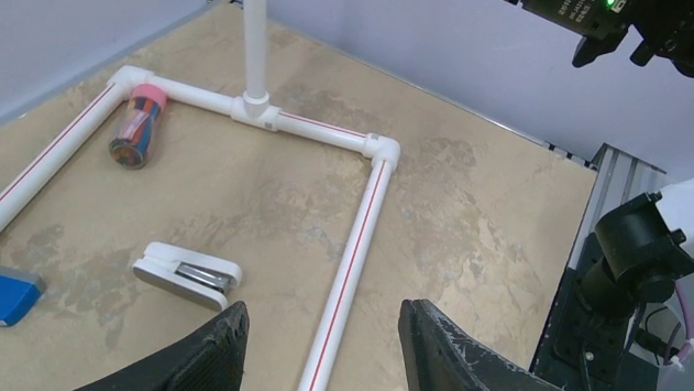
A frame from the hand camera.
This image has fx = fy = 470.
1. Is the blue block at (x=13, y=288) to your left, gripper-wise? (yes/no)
Yes.
